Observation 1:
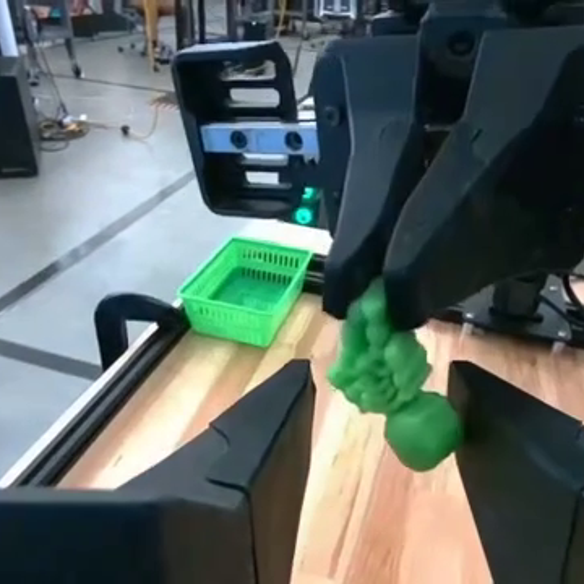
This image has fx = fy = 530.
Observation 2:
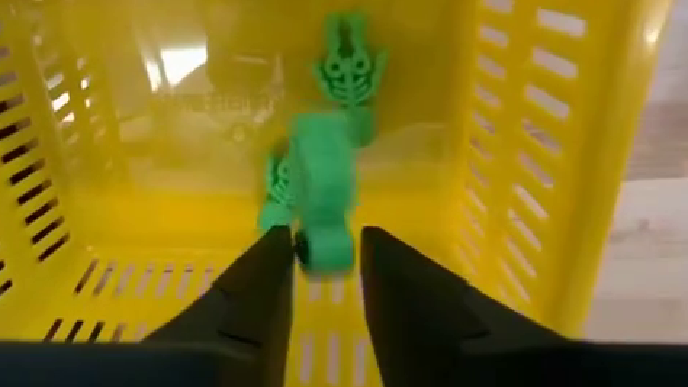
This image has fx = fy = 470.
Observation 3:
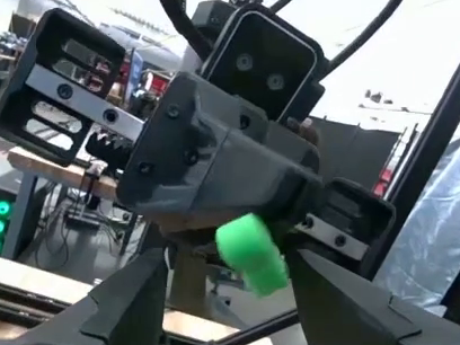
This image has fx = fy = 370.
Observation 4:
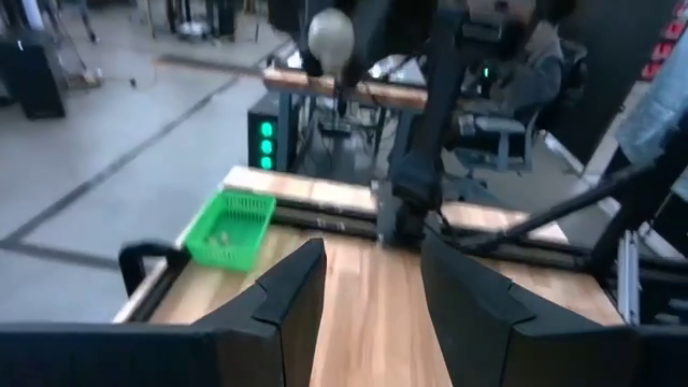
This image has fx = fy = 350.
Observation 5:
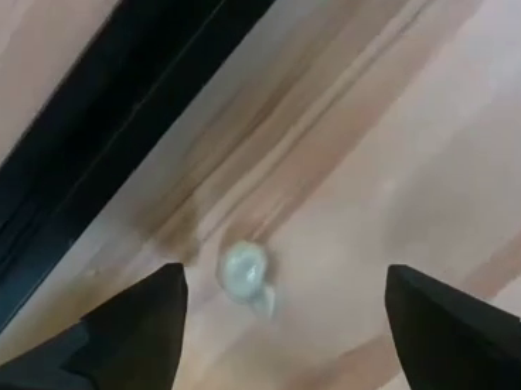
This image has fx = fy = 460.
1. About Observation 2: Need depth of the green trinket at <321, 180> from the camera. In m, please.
0.094 meters
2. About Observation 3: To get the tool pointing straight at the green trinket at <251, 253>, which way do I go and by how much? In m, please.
right 0.003 meters, up 0.011 meters
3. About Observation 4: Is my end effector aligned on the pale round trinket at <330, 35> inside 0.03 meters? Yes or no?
no
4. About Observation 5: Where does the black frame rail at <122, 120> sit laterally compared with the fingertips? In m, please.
left 0.037 meters
